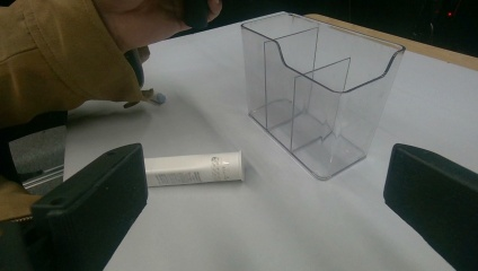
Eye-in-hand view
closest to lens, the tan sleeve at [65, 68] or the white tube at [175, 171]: the white tube
